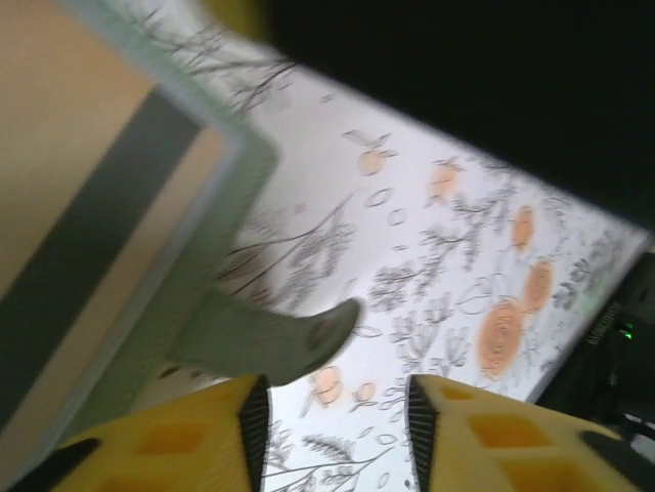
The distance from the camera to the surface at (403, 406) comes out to 0.16 m.
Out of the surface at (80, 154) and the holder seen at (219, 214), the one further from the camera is the holder seen at (219, 214).
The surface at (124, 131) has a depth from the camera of 0.09 m.
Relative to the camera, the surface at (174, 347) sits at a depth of 0.10 m.
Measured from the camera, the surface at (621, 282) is 0.29 m away.
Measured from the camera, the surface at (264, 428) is 0.09 m away.
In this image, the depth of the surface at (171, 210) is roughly 0.09 m.
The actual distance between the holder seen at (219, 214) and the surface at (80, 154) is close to 0.03 m.
